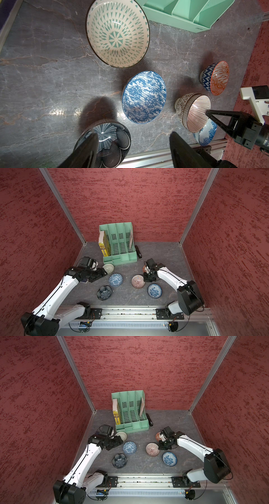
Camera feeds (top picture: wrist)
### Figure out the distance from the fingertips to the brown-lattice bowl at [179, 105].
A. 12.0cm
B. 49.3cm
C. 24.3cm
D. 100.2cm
C. 24.3cm

